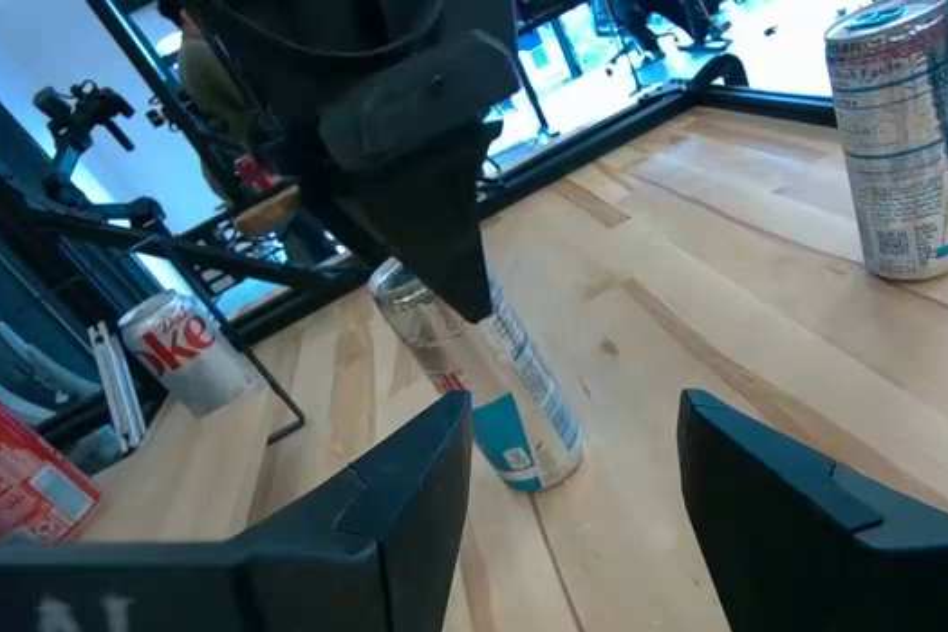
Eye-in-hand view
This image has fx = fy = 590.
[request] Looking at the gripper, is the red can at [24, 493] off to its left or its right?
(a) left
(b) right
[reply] a
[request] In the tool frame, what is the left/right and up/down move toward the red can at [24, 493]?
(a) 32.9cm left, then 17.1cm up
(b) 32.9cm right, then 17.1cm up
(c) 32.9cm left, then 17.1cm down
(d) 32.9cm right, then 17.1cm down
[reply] c
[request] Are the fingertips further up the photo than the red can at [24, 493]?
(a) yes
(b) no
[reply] a
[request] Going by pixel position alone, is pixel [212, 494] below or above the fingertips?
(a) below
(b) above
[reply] a
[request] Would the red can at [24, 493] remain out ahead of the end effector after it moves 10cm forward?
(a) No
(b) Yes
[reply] b
